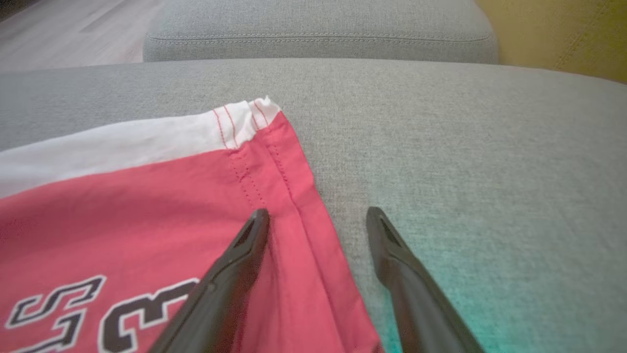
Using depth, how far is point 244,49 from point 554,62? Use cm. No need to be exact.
43 cm
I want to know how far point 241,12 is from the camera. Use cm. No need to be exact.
33 cm
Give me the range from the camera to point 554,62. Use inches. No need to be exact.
12 in
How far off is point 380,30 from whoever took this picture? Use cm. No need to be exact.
31 cm
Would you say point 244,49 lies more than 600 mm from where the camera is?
no
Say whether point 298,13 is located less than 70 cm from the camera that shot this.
yes
